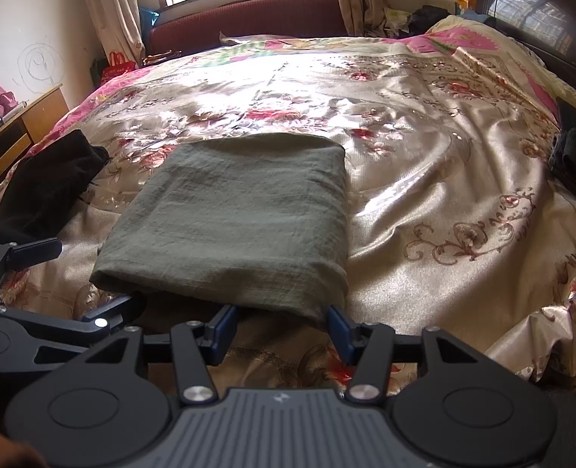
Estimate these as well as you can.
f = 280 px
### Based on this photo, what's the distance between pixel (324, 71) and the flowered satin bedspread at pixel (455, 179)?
50.0 centimeters.

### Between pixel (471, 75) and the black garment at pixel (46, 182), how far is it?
99.1 centimeters.

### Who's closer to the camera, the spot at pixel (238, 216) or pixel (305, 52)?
The spot at pixel (238, 216).

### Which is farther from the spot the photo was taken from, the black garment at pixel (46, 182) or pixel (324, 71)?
Pixel (324, 71).

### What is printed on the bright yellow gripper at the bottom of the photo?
The gripper is black, not yellow.

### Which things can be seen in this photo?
A bed with a shiny flowered cover, a folded grey-green cloth, dark fabric items, a wooden piece of furniture, curtains and a black gripper.

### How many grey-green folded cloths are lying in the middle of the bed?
One.

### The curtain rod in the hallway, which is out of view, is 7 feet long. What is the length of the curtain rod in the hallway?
The curtain rod in the hallway is 7 feet long.

